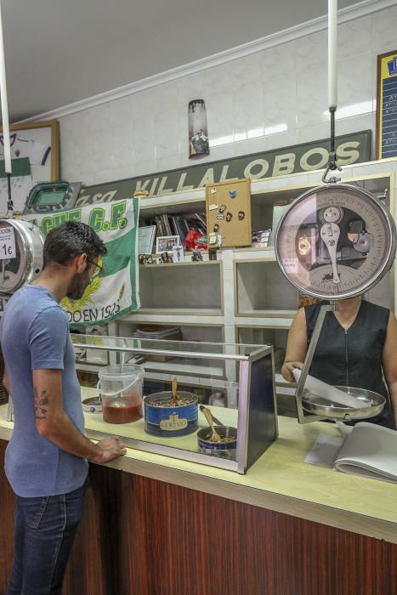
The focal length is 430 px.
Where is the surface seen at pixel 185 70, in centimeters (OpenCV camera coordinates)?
(-11, -191, 360)

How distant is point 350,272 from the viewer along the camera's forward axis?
1188 millimetres

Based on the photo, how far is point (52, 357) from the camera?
122 centimetres

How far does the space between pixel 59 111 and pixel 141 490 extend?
4.01 metres

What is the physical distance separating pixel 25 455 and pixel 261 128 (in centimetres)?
287

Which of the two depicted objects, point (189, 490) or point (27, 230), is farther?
point (27, 230)

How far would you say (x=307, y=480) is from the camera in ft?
3.97

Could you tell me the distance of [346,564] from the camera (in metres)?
1.09

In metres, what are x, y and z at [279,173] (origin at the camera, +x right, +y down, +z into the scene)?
(0.59, -0.91, 3.15)

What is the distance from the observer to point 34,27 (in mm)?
2916

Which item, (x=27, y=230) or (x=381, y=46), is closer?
(x=27, y=230)

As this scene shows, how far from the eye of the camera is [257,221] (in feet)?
10.6

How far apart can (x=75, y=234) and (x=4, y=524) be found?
1.34 metres

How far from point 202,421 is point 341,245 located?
81 centimetres

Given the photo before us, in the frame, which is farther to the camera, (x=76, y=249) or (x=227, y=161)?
(x=227, y=161)

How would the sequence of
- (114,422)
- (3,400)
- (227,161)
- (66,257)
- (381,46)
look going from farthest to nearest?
1. (227,161)
2. (381,46)
3. (3,400)
4. (114,422)
5. (66,257)

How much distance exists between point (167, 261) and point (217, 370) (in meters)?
1.94

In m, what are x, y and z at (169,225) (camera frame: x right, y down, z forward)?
(-0.24, -0.59, 3.53)

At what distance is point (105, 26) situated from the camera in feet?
9.66

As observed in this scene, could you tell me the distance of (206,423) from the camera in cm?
157

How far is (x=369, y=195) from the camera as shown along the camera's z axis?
115 centimetres

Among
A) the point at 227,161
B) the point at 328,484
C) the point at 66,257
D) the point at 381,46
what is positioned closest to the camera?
the point at 328,484

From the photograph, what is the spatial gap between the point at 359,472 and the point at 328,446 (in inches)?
7.7
